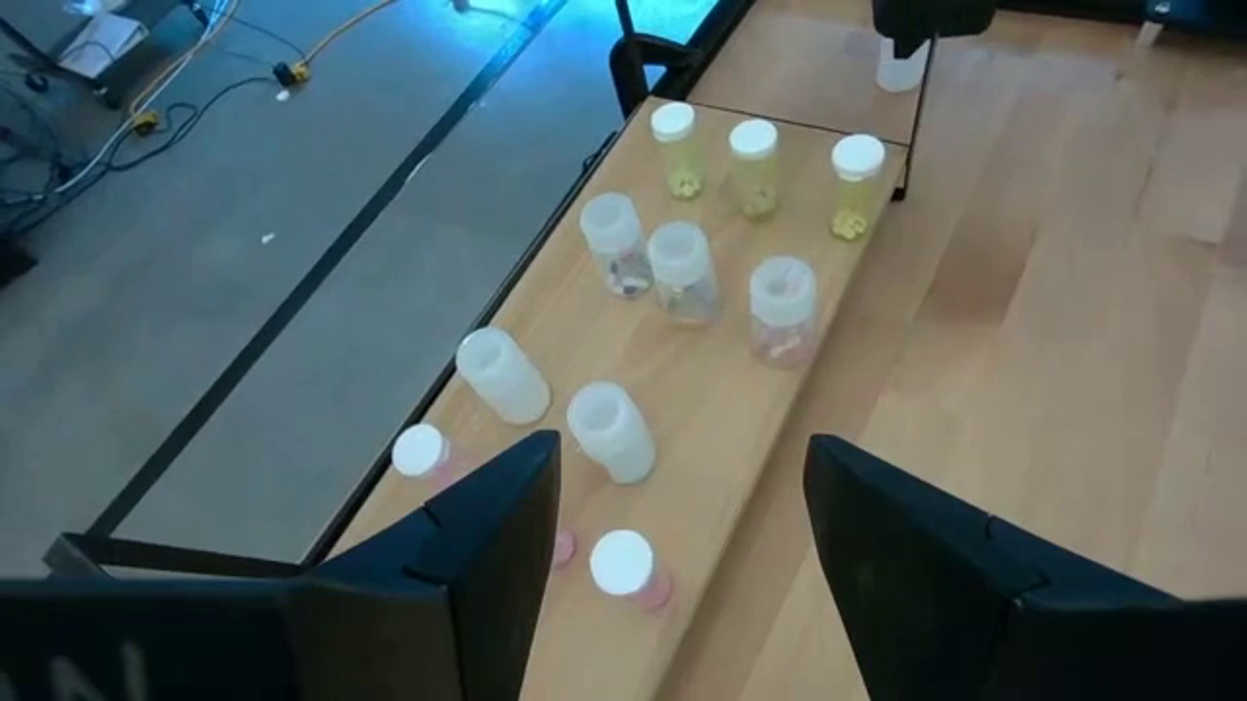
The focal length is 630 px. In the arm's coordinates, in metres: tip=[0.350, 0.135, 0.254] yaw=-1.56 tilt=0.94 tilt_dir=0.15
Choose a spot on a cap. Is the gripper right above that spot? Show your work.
Cap: at (620, 561)
Where the gripper would land: (747, 664)
Offset right in the image ~ -0.045 m
Offset up in the image ~ 0.027 m
Image right, in the arm's axes = (cos(yaw), sin(yaw)) = (cos(-1.56), sin(-1.56)) = (0.011, -1.000)
Image up, in the arm's axes = (-sin(yaw), cos(yaw)) = (1.000, 0.011)
Move = offset right * image right + offset up * image up = -0.045 * (0.011, -1.000) + 0.027 * (1.000, 0.011) = (0.027, 0.045) m
Target = tip + move = (0.350, 0.135) + (0.027, 0.045) = (0.377, 0.180) m
Length of the move = sqrt(0.027**2 + 0.045**2) = 0.052 m
Lined up (within 0.02 m)? 0.052 >= 0.02, so no
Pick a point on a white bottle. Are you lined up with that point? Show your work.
White bottle: at (495, 368)
Where the gripper would land: (747, 664)
Offset right in the image ~ -0.111 m
Offset up in the image ~ 0.129 m
Image right, in the arm's axes = (cos(yaw), sin(yaw)) = (cos(-1.56), sin(-1.56)) = (0.011, -1.000)
Image up, in the arm's axes = (-sin(yaw), cos(yaw)) = (1.000, 0.011)
Move = offset right * image right + offset up * image up = -0.111 * (0.011, -1.000) + 0.129 * (1.000, 0.011) = (0.128, 0.112) m
Target = tip + move = (0.350, 0.135) + (0.128, 0.112) = (0.478, 0.247) m
Length of the move = sqrt(0.128**2 + 0.112**2) = 0.170 m
Lined up (within 0.02 m)? 0.170 >= 0.02, so no
